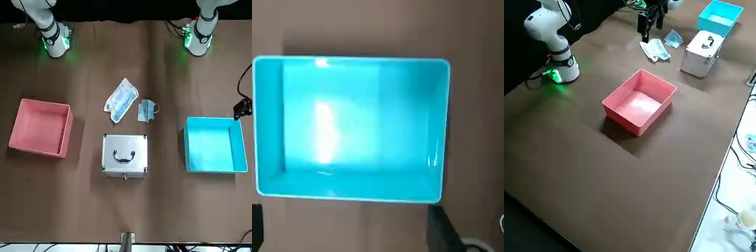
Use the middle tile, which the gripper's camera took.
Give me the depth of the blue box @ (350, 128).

567 millimetres

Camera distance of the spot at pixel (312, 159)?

577 millimetres

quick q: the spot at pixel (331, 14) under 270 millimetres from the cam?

Nope

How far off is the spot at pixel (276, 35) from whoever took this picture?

536 millimetres

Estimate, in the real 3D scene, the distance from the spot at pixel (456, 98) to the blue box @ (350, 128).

220 millimetres

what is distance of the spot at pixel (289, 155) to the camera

575 millimetres

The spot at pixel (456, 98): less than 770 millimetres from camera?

Yep

